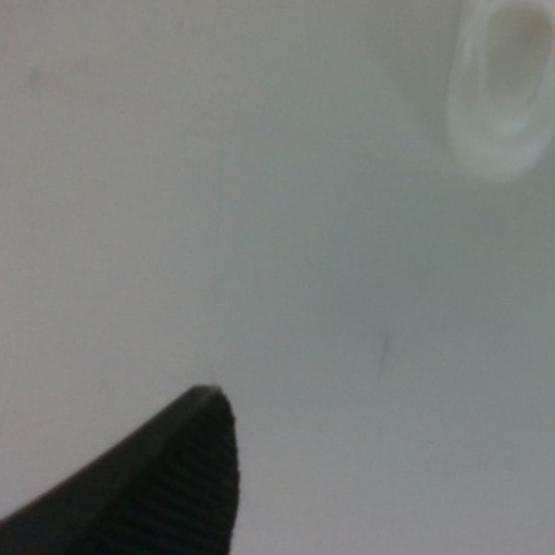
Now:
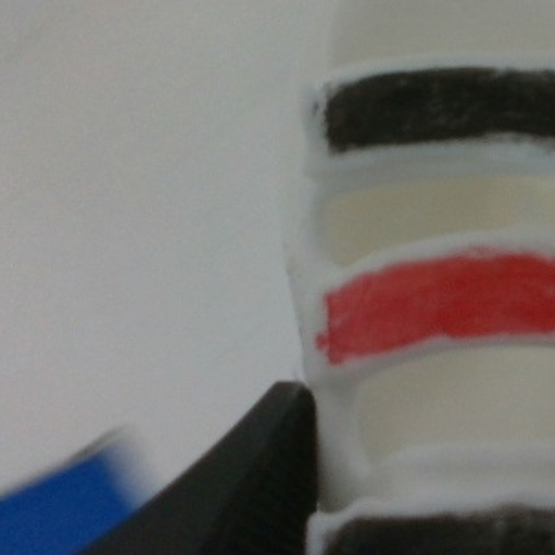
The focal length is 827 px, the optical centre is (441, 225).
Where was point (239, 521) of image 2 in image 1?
on the gripper
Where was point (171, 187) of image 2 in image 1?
out of view
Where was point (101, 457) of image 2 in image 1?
out of view
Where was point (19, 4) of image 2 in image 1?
out of view
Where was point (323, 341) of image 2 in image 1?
moved
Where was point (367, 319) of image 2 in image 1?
moved
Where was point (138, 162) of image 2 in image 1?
out of view
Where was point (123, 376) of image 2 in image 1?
out of view
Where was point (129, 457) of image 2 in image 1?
out of view
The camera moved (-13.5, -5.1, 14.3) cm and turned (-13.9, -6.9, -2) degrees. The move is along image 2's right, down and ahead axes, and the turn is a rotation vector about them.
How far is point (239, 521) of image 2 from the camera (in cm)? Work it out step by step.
In image 1: it moves with the camera, so can't triangulate
Depth ≈ 8.1 cm
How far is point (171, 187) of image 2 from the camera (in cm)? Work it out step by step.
In image 1: out of view, so can't triangulate
Depth ≈ 23.6 cm
